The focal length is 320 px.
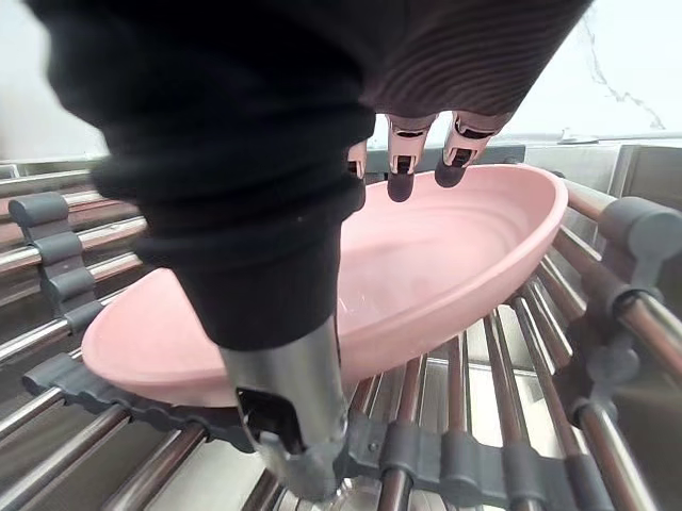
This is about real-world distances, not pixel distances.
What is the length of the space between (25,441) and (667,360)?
0.19m

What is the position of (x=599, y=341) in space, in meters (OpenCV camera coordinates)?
(0.071, 0.019, 0.086)

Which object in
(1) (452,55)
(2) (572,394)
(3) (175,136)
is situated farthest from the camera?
(2) (572,394)

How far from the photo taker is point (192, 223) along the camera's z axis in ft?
0.16

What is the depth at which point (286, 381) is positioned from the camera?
0.211 ft

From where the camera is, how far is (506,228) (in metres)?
0.16

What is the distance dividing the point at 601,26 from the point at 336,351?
0.48m

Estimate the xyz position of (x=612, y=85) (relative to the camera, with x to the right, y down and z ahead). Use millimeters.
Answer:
(308, -203, 352)

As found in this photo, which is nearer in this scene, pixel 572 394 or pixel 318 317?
pixel 318 317

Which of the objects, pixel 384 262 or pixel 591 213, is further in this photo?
pixel 384 262

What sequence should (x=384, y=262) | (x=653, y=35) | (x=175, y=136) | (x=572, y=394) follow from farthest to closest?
(x=653, y=35)
(x=384, y=262)
(x=572, y=394)
(x=175, y=136)

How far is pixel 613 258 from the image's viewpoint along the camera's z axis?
84mm

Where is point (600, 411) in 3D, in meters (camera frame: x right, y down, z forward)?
(0.073, 0.039, 0.088)

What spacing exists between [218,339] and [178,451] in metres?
0.07

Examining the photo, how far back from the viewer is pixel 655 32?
1.074ft

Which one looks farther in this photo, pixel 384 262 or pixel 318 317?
pixel 384 262

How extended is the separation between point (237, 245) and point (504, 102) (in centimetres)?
8.2

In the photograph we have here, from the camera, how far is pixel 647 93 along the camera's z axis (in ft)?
1.13

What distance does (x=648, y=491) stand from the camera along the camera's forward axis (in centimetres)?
7.0

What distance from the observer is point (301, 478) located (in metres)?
0.08

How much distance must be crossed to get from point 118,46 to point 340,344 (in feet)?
0.20

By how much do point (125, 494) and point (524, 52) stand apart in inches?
5.82

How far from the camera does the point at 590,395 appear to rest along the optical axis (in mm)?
89
